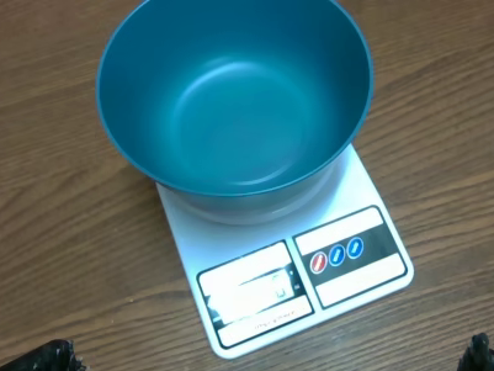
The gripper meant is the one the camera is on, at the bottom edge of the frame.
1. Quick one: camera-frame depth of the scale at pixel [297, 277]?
The scale at pixel [297, 277] sits about 281 mm away.
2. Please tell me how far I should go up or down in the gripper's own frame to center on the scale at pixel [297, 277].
For the arm to point straight at the scale at pixel [297, 277], its up/down shift in gripper coordinates is 87 mm down.
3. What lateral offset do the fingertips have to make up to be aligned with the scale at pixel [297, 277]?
It's 17 mm to the right.
